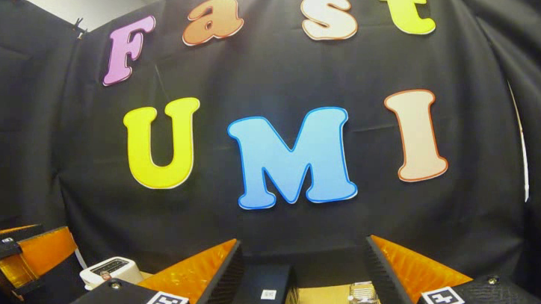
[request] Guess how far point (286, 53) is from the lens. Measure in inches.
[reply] I'd estimate 27.8 inches.
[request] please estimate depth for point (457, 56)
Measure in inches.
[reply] I'd estimate 23.9 inches.
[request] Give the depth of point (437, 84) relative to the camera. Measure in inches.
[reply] Its depth is about 24.5 inches.
